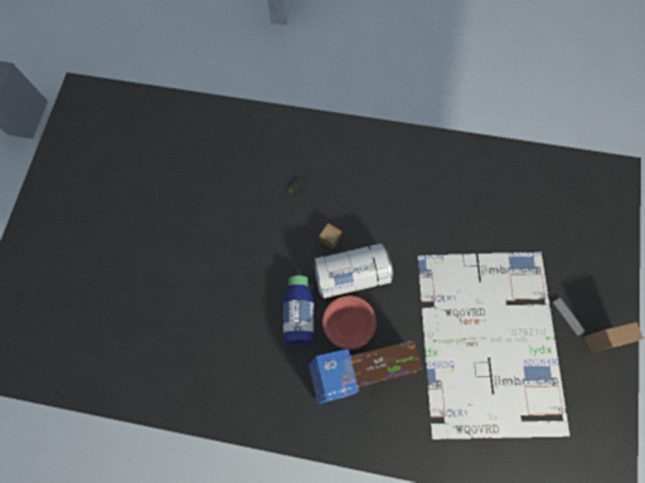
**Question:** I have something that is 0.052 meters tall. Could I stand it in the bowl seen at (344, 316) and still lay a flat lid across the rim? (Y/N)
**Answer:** N

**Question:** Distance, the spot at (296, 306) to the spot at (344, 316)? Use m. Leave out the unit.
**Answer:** 0.089

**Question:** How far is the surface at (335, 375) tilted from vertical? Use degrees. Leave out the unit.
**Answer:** 79

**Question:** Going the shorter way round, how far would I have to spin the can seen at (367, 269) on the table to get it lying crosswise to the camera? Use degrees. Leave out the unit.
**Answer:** 13

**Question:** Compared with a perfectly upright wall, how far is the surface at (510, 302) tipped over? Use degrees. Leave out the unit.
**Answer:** 90

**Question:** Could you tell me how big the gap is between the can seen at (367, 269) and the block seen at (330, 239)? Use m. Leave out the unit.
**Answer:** 0.021

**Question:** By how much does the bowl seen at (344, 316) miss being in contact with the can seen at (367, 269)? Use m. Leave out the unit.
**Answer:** 0.007

